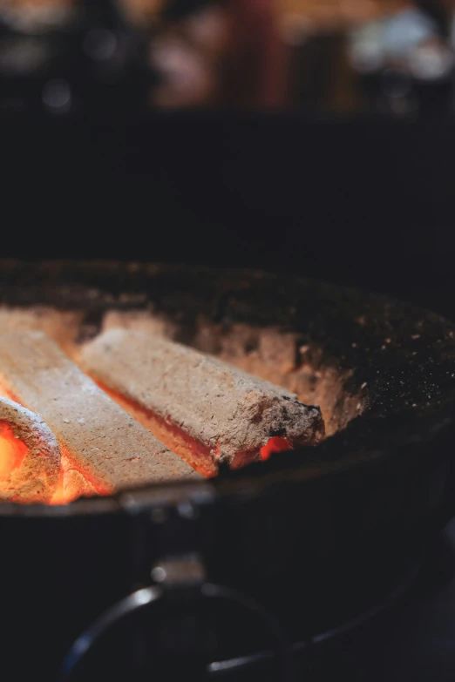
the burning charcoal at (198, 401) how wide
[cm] 4.5 cm.
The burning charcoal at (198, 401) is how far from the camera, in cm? 46.2 cm.
